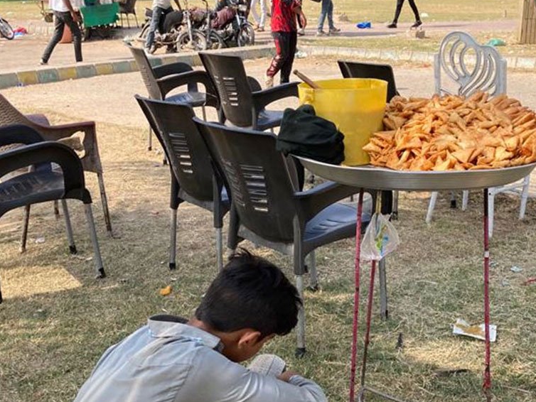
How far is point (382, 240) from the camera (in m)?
2.377
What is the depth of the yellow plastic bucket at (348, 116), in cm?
222.7
